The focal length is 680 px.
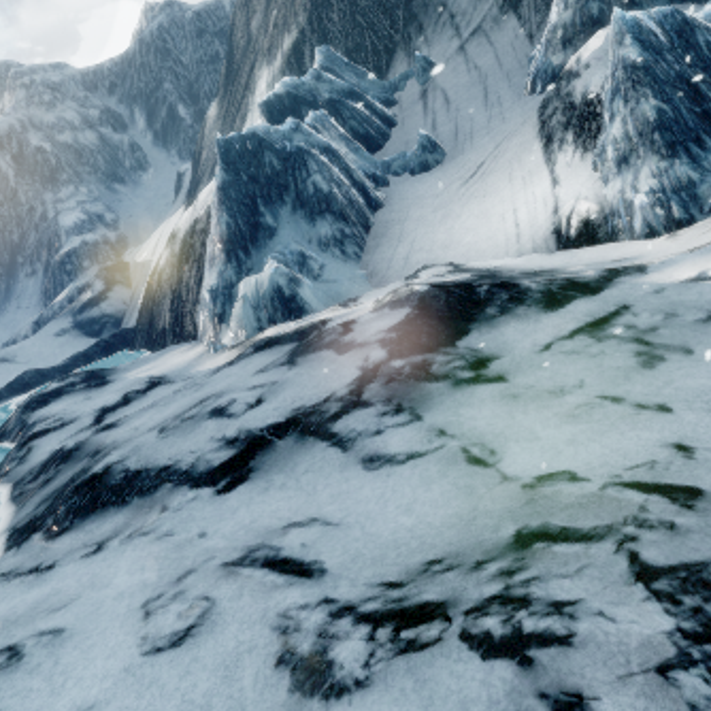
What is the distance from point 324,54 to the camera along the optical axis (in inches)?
1423

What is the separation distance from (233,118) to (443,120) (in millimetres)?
15902

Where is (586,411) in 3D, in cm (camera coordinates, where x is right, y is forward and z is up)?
(269, 890, -63)

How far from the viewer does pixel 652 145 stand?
19234 millimetres

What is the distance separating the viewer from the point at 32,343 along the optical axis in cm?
4093

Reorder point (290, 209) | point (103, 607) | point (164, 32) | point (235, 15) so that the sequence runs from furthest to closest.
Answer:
point (164, 32), point (235, 15), point (290, 209), point (103, 607)

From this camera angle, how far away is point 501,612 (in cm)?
524

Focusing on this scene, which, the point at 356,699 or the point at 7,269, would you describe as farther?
the point at 7,269

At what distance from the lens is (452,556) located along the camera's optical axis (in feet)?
21.4

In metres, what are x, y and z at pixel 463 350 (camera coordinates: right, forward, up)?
(1.72, 12.01, 0.14)

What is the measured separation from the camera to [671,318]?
11351 mm

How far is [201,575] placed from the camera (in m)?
7.61

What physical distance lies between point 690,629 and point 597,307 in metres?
8.60

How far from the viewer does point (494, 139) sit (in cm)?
2634

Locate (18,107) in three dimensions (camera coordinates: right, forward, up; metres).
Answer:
(-37.35, 68.55, 27.58)

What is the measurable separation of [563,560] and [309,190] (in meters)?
21.7

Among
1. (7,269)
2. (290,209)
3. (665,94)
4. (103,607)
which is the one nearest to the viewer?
(103,607)

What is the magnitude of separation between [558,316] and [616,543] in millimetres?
7237

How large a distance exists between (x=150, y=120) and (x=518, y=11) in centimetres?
4866

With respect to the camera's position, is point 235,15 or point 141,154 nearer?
point 235,15

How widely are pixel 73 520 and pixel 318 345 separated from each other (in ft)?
18.9

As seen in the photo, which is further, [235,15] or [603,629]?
[235,15]

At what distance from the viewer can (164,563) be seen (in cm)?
833
